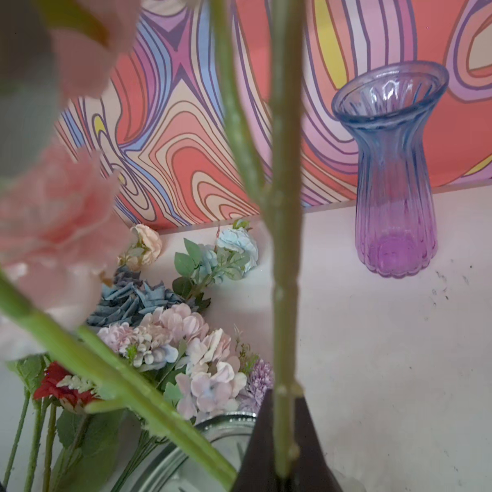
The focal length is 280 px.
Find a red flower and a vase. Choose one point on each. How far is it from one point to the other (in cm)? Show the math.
Red flower: pixel (71, 398), depth ~ 26.6 cm
Vase: pixel (396, 250), depth ~ 34.7 cm
Gap in the image plane ~ 37.1 cm
Depth gap = 34.7 - 26.6 = 8.1 cm
Distance = sqrt(gap in the image plane**2 + depth gap**2) = sqrt(37.1**2 + 8.1**2) = 38.0 cm
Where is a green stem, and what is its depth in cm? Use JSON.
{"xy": [11, 458], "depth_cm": 38.0}
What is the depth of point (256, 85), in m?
0.428
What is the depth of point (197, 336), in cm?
30.6
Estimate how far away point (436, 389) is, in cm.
28.1
